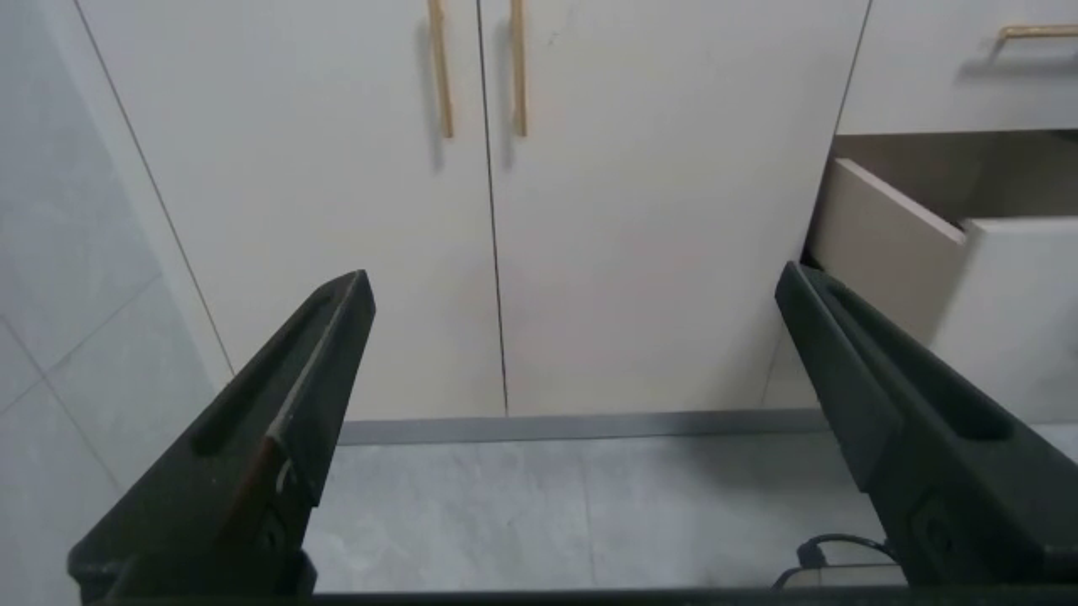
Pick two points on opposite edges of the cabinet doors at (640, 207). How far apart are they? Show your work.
Real span ≈ 38.2 cm
Edges: (494, 207), (811, 207)
Apparent span = 811 - 494 = 317 px
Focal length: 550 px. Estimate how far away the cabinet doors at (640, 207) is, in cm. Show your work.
Depth = focal length * real span / apparent span = 550 * 38.2 / 317 = 66.3 cm
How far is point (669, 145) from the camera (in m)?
0.610
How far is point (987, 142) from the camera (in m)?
0.688
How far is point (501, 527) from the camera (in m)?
0.846
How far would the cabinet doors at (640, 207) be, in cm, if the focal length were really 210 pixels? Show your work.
Depth = focal length * real span / apparent span = 210 * 38.2 / 317 = 25.3 cm
